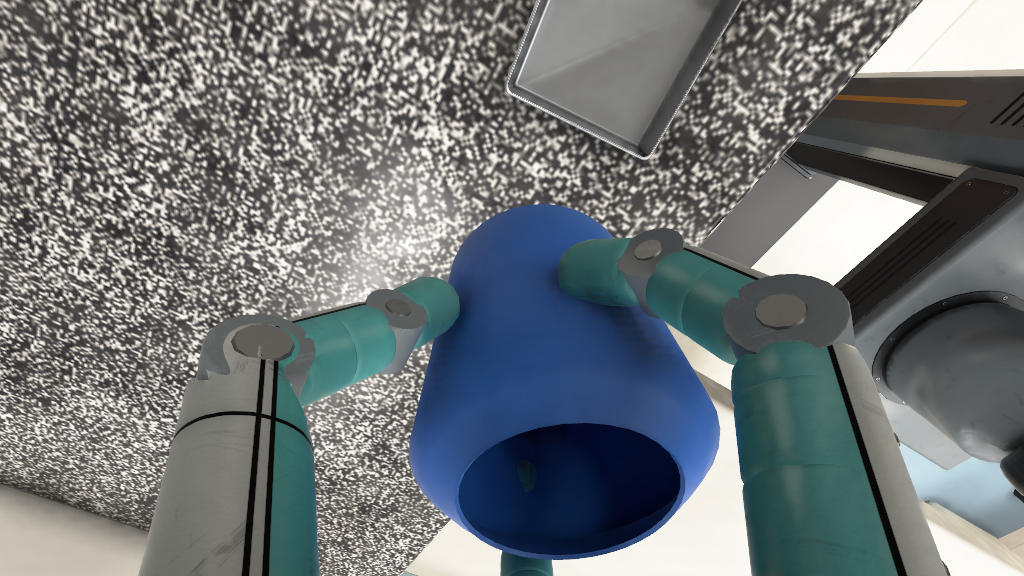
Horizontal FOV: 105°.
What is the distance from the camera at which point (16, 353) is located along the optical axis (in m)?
0.47

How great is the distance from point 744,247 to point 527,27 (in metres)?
0.99

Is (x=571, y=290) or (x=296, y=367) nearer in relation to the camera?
(x=296, y=367)

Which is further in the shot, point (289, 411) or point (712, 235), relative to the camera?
point (712, 235)

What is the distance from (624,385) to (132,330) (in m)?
0.58

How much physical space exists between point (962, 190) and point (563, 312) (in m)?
0.59

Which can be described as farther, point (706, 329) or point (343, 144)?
point (343, 144)

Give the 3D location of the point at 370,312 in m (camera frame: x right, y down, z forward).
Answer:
(-0.033, 0.006, 0.094)

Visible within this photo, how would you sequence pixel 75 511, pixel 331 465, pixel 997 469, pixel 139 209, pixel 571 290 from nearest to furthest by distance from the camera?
pixel 571 290
pixel 139 209
pixel 331 465
pixel 75 511
pixel 997 469

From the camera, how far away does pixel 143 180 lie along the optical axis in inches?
14.55

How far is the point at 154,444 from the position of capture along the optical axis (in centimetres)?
53.8

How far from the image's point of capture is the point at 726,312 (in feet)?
0.23

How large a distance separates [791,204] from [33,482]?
155.5 centimetres

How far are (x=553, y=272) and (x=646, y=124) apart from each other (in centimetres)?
26.6

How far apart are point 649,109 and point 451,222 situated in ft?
0.65

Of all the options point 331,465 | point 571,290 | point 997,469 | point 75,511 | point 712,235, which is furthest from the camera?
point 997,469

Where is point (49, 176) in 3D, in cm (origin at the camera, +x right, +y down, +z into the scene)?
(-43.2, -10.4, 37.1)

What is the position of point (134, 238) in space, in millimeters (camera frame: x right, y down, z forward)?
(-378, -50, 397)

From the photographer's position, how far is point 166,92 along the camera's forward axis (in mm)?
334

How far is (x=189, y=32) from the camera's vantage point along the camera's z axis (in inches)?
12.34

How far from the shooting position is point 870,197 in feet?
4.07

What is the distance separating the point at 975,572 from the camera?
0.79 m

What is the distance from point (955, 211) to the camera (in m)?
0.43
